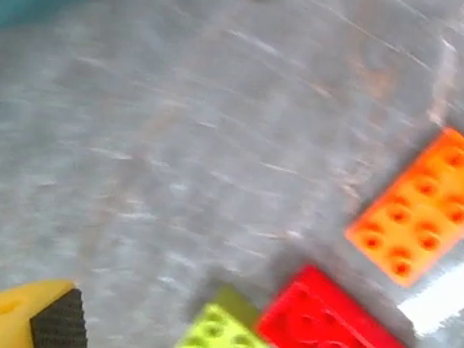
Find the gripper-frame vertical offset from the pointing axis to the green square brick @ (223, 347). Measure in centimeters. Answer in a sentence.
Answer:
It's 13 centimeters down in the gripper's frame.
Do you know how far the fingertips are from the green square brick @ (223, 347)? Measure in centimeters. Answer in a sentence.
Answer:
I'd put it at 16 centimeters.
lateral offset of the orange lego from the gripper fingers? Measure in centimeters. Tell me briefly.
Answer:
Best guess: 7 centimeters to the right.
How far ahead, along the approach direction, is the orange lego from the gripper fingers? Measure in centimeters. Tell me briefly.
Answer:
11 centimeters.
